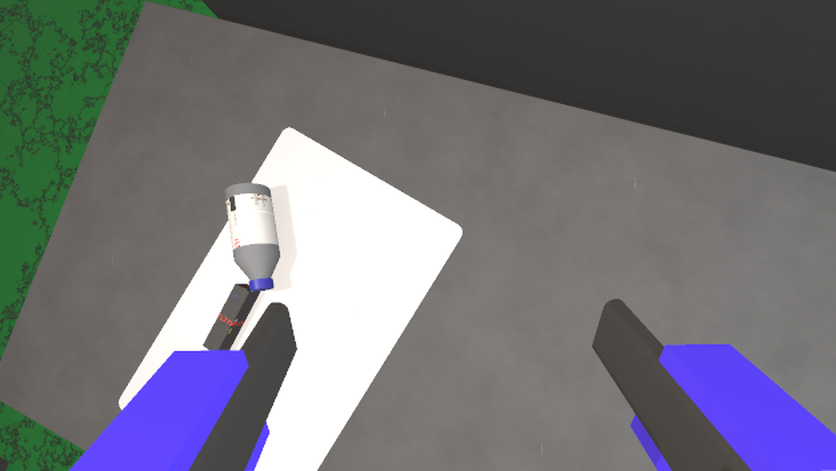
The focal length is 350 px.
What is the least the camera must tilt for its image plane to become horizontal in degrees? 15°
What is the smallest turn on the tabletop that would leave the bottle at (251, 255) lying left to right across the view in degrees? 78°
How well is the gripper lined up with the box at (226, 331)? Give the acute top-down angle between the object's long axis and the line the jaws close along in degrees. 61°
